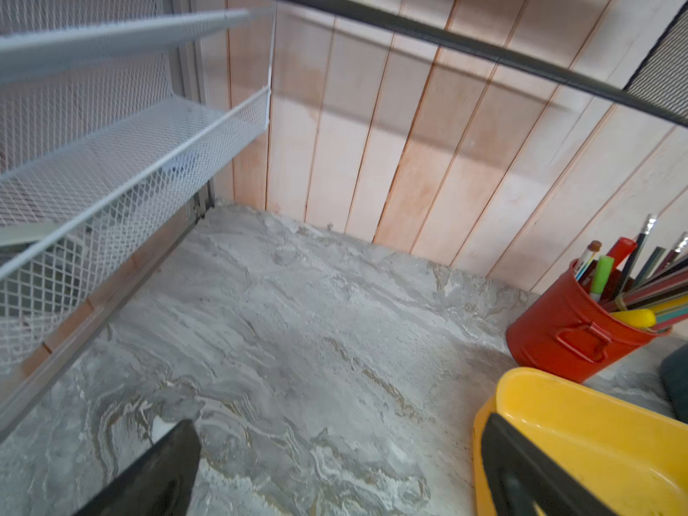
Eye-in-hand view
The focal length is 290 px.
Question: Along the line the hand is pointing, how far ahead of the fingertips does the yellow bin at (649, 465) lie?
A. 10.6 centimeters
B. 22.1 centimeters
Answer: A.

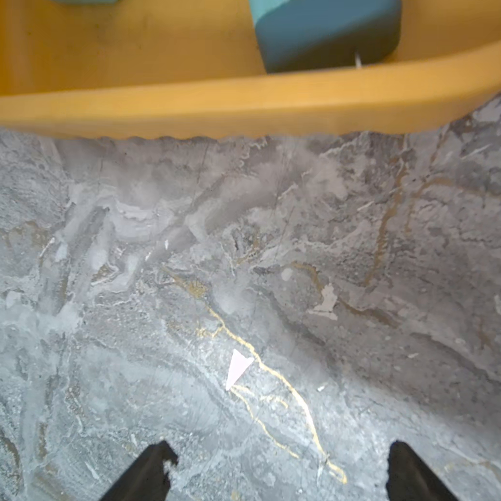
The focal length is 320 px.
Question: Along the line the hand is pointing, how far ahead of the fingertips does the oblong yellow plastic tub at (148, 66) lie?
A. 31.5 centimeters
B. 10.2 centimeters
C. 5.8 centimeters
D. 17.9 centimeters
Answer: B.

